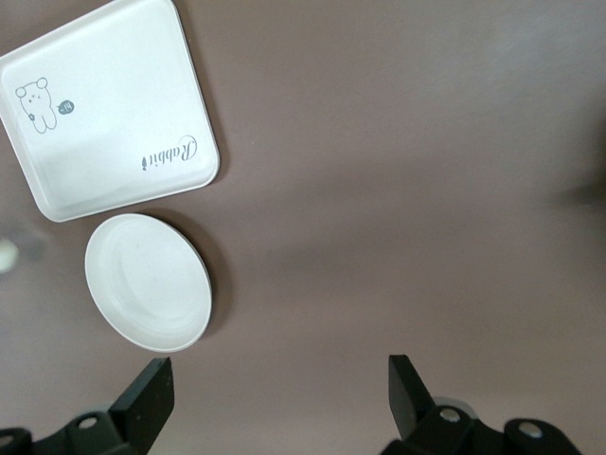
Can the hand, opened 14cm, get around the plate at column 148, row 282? No
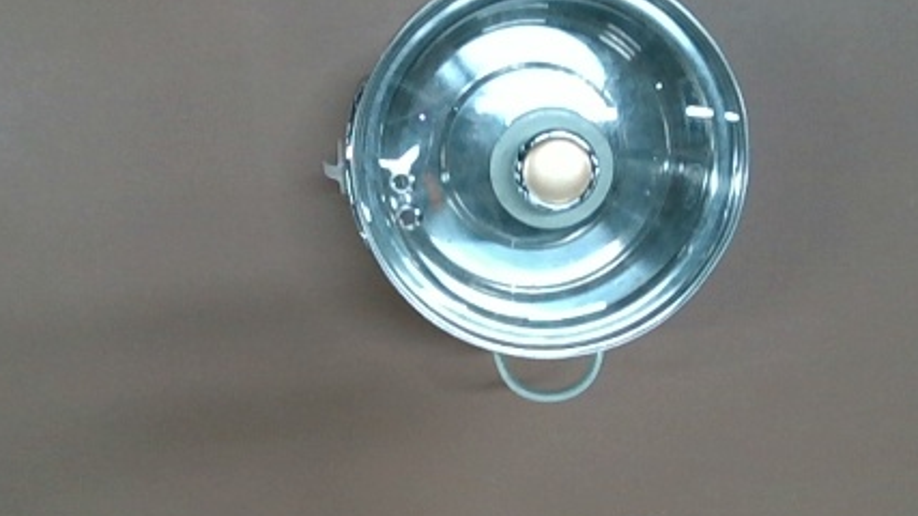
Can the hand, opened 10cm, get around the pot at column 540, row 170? No
